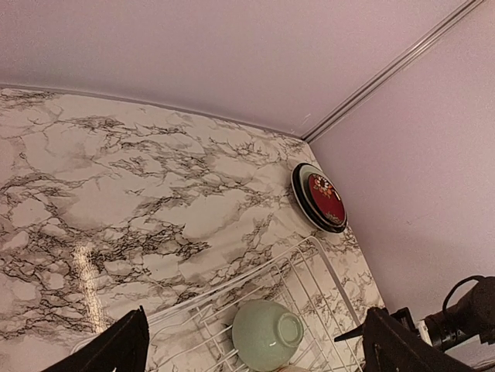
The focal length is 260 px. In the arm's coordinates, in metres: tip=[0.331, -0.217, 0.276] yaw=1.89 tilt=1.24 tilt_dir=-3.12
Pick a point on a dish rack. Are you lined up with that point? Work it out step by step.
Dish rack: at (189, 333)
Where the gripper would land, going straight down: (116, 345)
Gap right in the image: about 0.101 m
Gap up in the image: about 0.037 m
Image right, in the arm's axes = (cos(yaw), sin(yaw)) = (cos(1.89), sin(1.89)) = (-0.314, 0.949)
Image up, in the arm's axes = (-sin(yaw), cos(yaw)) = (-0.949, -0.314)
Move = gap right * image right + gap up * image up = 0.101 * (-0.314, 0.949) + 0.037 * (-0.949, -0.314) = (-0.067, 0.084) m
Goal = tip + move = (0.331, -0.217) + (-0.067, 0.084) = (0.264, -0.133) m
Distance to move = sqrt((-0.067)^2 + 0.084^2) = 0.107 m
Lined up (within 0.02 m)? 0.107 >= 0.02, so no
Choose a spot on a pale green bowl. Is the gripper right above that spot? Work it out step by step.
Pale green bowl: at (267, 331)
Where the gripper would land, going straight down: (116, 345)
Gap right in the image: about 0.180 m
Gap up in the image: about 0.043 m
Image right, in the arm's axes = (cos(yaw), sin(yaw)) = (cos(1.89), sin(1.89)) = (-0.314, 0.949)
Image up, in the arm's axes = (-sin(yaw), cos(yaw)) = (-0.949, -0.314)
Move = gap right * image right + gap up * image up = 0.180 * (-0.314, 0.949) + 0.043 * (-0.949, -0.314) = (-0.097, 0.157) m
Goal = tip + move = (0.331, -0.217) + (-0.097, 0.157) = (0.234, -0.060) m
Distance to move = sqrt((-0.097)^2 + 0.157^2) = 0.185 m
Lined up (within 0.02 m)? 0.185 >= 0.02, so no
